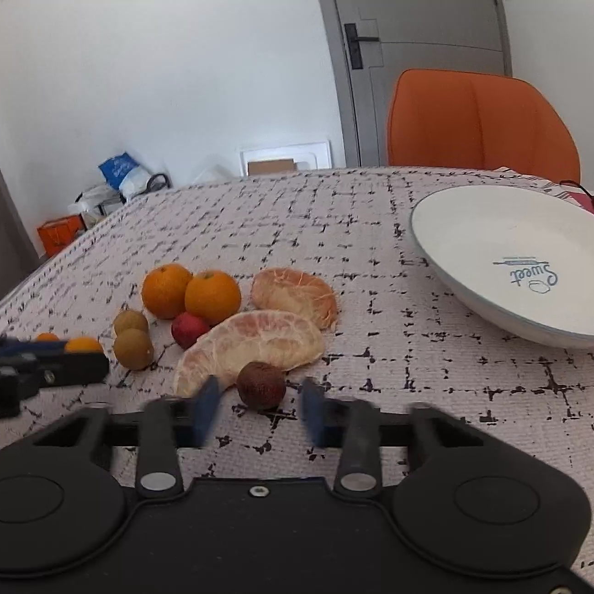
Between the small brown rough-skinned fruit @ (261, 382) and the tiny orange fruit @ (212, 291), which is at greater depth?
The tiny orange fruit
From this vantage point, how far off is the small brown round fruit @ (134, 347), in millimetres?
201 millimetres
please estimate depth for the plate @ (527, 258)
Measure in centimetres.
21.2 centimetres
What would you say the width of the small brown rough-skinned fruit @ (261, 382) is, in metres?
0.025 metres
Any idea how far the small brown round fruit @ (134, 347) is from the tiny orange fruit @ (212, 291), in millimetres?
62 millimetres
